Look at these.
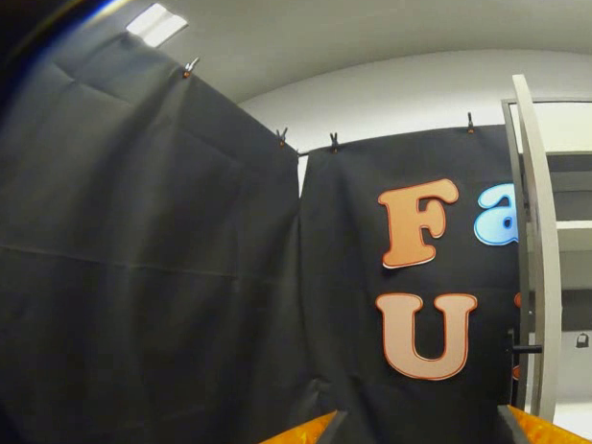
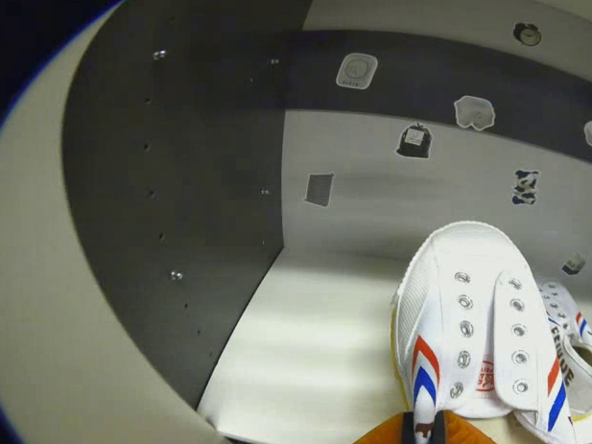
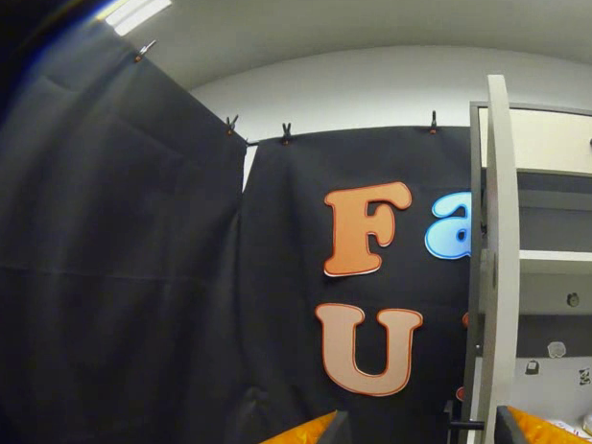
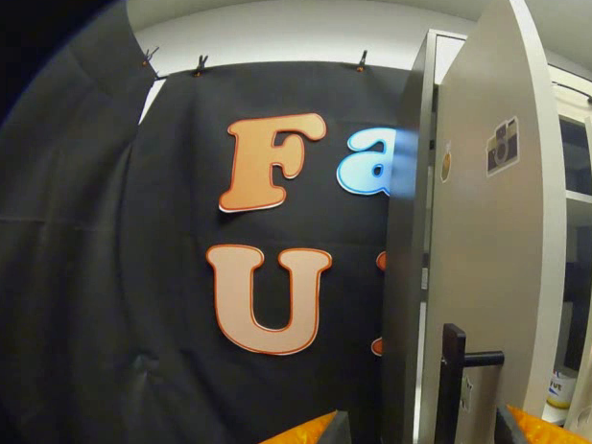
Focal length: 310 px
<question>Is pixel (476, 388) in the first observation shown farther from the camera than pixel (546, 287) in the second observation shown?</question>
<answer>Yes.</answer>
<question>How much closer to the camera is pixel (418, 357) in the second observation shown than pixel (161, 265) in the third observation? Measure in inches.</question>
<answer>21.0 in.</answer>
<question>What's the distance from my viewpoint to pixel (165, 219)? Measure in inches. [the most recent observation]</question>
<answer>32.7 in.</answer>
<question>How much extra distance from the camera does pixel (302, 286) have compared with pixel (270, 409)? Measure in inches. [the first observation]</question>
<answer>13.4 in.</answer>
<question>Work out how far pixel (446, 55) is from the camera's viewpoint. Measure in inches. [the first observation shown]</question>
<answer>66.6 in.</answer>
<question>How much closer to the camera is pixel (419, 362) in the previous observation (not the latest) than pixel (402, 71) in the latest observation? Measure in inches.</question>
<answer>7.0 in.</answer>
